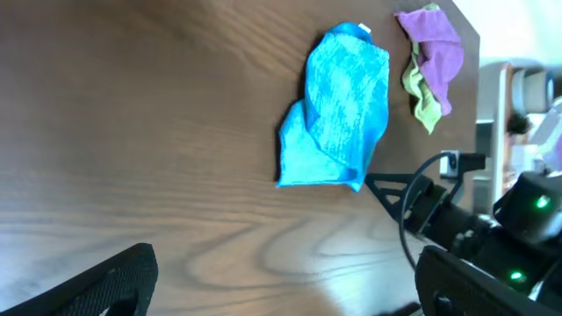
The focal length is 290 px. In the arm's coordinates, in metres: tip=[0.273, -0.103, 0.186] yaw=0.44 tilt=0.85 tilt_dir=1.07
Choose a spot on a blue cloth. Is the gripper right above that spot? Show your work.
Blue cloth: pixel (335, 124)
Where the gripper would land: (124, 197)
Error right in the image ≈ 0.252 m
Error up in the image ≈ 0.082 m
Image right, in the arm's axes = (cos(yaw), sin(yaw)) = (cos(0.44), sin(0.44)) = (0.905, 0.426)
Image up, in the arm's axes = (-sin(yaw), cos(yaw)) = (-0.426, 0.905)
Move = error right · image right + error up · image up = 0.252 · (0.905, 0.426) + 0.082 · (-0.426, 0.905) = (0.193, 0.182) m
New position = tip + move = (0.273, -0.103) + (0.193, 0.182) = (0.466, 0.079) m
Length of the move = √(0.193² + 0.182²) = 0.265 m
Lined up (within 0.02 m)? 0.265 ≥ 0.02, so no
